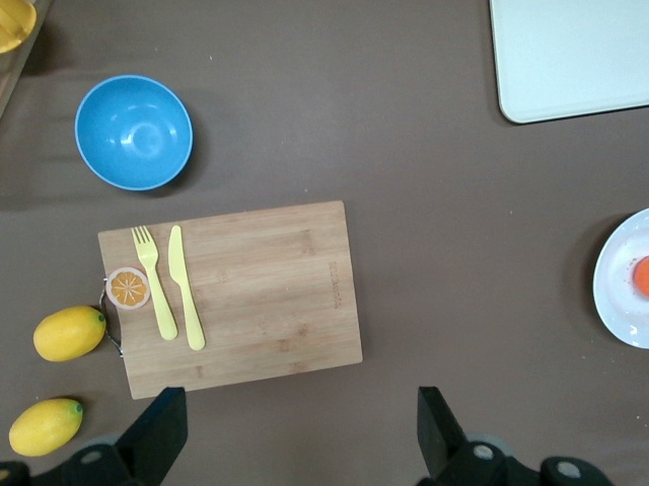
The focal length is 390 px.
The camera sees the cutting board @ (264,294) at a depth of 549 millimetres.
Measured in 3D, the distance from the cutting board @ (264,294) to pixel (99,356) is 247 millimetres.
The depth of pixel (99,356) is 547 millimetres.
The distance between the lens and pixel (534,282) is 603 millimetres.
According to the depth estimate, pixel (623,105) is 582 millimetres from the camera.
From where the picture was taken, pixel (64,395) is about 548 millimetres away.
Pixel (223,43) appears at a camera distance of 519 millimetres.
